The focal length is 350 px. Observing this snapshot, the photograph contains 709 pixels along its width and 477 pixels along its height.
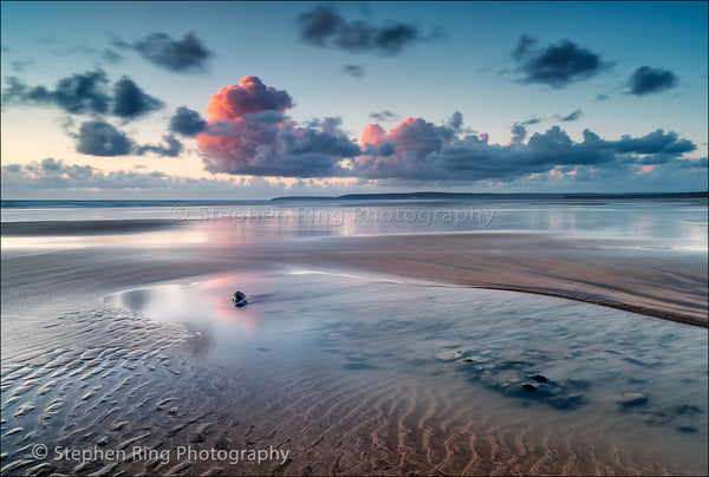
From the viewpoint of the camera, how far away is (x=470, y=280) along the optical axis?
10.9 meters

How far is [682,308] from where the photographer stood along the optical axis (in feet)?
26.1

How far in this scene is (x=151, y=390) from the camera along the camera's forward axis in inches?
178

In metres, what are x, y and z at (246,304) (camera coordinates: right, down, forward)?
(-2.56, 1.56, 8.31)

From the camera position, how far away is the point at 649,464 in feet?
11.0

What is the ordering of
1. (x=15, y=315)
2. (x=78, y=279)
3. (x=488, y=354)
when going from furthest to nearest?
1. (x=78, y=279)
2. (x=15, y=315)
3. (x=488, y=354)

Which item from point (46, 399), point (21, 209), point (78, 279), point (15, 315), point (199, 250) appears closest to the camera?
point (46, 399)

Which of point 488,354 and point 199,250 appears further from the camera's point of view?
point 199,250

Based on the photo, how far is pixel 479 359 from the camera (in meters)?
5.37

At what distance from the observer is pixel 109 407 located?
13.6 feet

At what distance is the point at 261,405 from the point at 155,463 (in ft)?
3.94

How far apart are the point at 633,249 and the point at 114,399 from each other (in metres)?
18.9

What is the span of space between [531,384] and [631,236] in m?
20.6

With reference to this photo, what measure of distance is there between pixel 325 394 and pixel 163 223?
35739 millimetres

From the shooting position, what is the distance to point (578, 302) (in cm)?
841

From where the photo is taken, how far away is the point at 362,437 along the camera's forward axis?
369cm

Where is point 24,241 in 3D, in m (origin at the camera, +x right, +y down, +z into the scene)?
(-19.28, 0.17, 20.47)

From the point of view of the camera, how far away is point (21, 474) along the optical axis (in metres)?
3.18

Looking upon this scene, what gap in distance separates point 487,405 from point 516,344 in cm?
202

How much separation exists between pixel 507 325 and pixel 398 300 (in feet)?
8.37

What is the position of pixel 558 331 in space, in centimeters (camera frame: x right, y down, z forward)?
(378, 172, 650)

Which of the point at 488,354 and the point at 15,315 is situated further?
the point at 15,315

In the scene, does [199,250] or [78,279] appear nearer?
[78,279]
